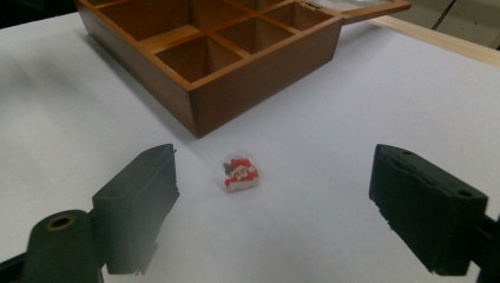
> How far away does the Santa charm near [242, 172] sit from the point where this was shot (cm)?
Depth: 17.6 cm.
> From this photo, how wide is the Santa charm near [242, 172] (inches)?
The Santa charm near [242, 172]: about 0.8 in.
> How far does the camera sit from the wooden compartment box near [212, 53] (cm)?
Close to 24.1 cm.
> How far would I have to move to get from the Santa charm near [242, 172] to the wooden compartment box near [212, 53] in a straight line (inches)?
Somewhere around 5.0 in.
